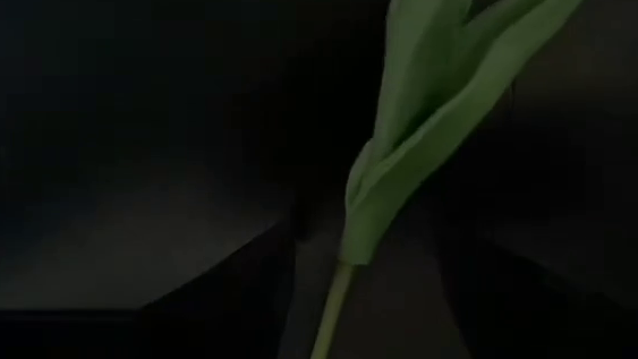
Input: I'd like to know which is nearer the camera: the spot at pixel 490,79 or the spot at pixel 18,176.
Output: spot at pixel 490,79
Input: Could you estimate how far the spot at pixel 367,164 is from the camera? Answer in centimeters. Digits only.
Output: 9.7
Input: the depth at the spot at pixel 598,262? Answer in centimeters. Digits only.
Output: 10.2
Input: Next: the spot at pixel 180,279 or the spot at pixel 160,52, which is closer to the camera?
Output: spot at pixel 160,52
Input: Is the spot at pixel 58,60 more than 5 centimeters from where the picture was taken?
Output: Yes
Input: What distance separates the spot at pixel 598,262 from the spot at pixel 490,79? Answer in centimeters. Digits only.
Output: 6.3
